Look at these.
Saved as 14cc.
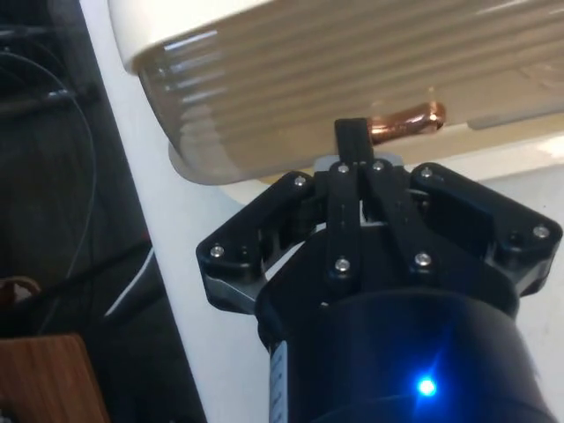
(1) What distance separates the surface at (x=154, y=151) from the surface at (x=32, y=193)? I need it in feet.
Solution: 4.2
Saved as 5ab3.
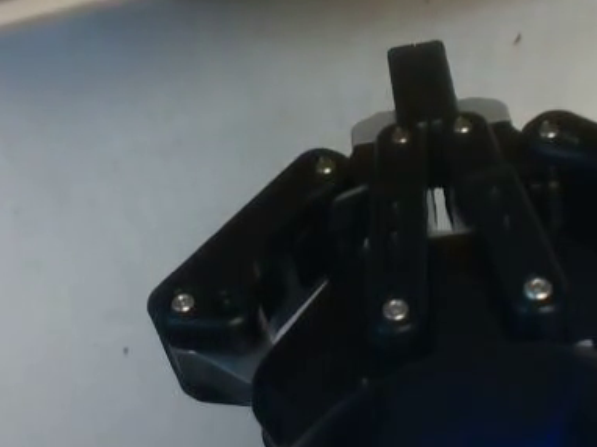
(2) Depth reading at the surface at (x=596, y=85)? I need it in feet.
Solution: 1.3
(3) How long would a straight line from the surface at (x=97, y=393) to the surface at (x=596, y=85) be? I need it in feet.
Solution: 0.9
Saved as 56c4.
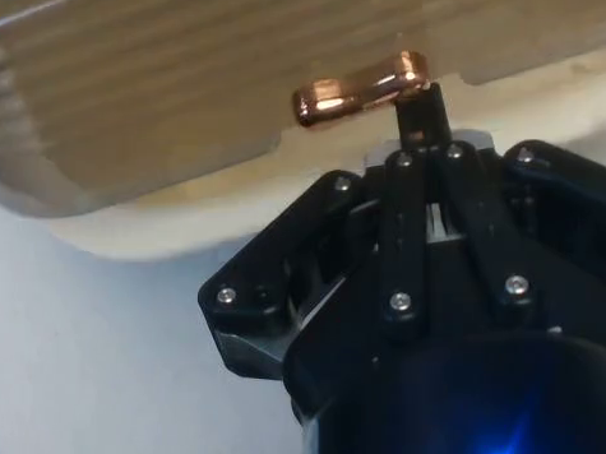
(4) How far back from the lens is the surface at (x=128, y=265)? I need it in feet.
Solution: 1.7
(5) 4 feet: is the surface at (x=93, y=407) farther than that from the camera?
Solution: no
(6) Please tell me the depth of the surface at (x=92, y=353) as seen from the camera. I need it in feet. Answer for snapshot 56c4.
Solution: 1.7
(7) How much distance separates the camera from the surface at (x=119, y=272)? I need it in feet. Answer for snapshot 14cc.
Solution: 5.0
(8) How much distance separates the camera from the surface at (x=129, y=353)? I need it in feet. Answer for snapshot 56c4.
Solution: 1.7
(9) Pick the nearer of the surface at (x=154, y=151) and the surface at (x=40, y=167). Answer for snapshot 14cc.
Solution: surface at (x=154, y=151)
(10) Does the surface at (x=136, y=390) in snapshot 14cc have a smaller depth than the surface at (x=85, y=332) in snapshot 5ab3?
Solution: no
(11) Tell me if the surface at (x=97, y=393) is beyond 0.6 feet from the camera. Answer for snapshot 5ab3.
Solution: yes
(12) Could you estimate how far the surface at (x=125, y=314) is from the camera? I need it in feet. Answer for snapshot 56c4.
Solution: 1.7
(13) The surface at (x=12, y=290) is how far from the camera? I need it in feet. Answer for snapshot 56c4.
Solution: 1.7
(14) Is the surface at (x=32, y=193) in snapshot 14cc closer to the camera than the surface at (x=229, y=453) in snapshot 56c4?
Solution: no
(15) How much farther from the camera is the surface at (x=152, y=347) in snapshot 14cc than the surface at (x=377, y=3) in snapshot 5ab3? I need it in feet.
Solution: 4.3
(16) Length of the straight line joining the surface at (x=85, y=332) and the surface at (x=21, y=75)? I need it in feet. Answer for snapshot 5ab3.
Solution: 0.4
